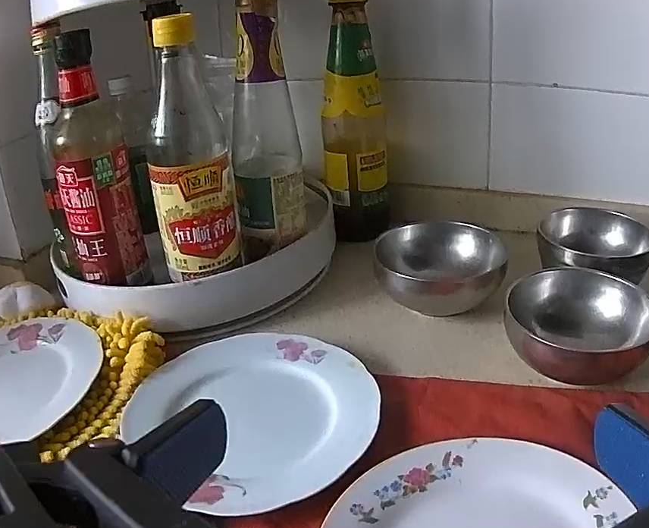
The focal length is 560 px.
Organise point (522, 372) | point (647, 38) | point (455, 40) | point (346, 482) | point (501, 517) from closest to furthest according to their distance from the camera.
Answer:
1. point (501, 517)
2. point (346, 482)
3. point (522, 372)
4. point (647, 38)
5. point (455, 40)

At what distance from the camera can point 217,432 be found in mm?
127

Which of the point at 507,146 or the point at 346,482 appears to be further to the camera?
the point at 507,146

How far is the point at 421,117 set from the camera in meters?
0.61

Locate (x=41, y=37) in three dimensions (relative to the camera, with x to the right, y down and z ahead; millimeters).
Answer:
(-255, -196, 428)

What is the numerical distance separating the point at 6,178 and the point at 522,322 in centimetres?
51.8

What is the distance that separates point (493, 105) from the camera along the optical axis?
1.882ft

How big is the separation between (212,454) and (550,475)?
236 mm

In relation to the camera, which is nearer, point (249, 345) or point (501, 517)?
point (501, 517)

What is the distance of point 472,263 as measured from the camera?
1.588 feet

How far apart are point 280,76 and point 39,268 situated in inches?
13.46

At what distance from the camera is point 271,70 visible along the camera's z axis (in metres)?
0.44

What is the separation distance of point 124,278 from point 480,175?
39.0cm

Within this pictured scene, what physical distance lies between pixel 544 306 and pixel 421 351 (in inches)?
3.96

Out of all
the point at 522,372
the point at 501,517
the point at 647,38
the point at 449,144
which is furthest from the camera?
the point at 449,144

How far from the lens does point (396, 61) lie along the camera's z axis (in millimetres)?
595

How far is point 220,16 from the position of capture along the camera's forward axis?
2.119 ft

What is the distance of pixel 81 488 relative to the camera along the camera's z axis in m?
0.08

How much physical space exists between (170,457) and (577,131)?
1.848 feet

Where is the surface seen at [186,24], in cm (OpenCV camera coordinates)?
(-10.4, -17.1, 37.9)

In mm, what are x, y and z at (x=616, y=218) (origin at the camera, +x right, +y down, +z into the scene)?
(276, -45, 490)

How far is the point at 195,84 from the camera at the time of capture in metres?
0.40

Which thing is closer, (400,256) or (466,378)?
(466,378)
